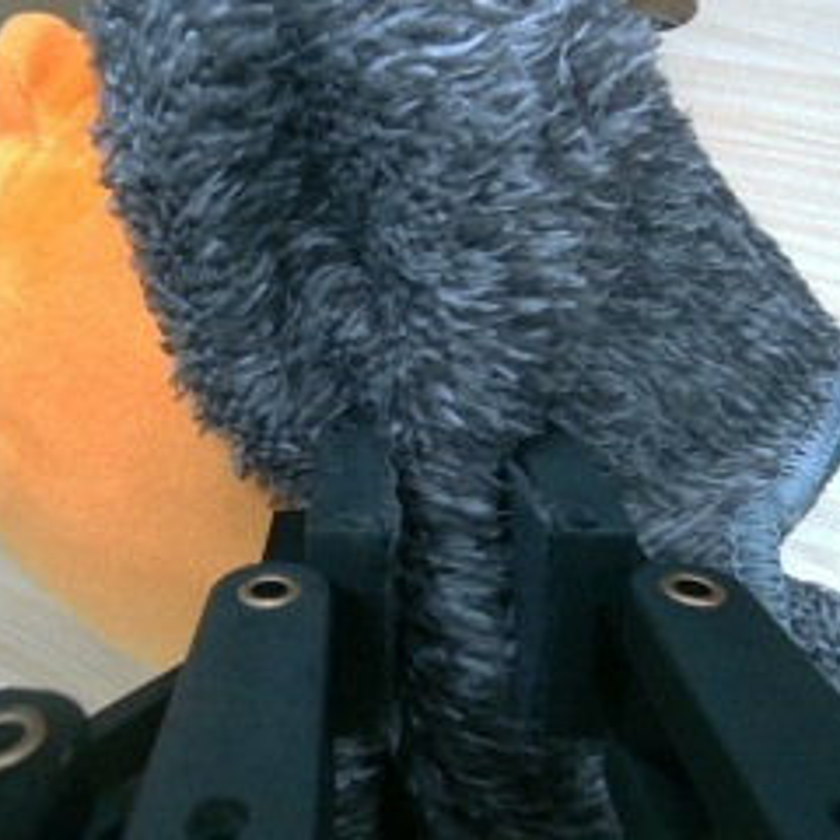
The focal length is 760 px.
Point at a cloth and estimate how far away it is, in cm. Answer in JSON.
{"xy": [470, 225], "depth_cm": 8.4}
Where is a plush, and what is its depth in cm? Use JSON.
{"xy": [50, 404], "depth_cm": 11.0}
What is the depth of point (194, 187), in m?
0.085
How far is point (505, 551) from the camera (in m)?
0.087
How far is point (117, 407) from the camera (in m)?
0.103
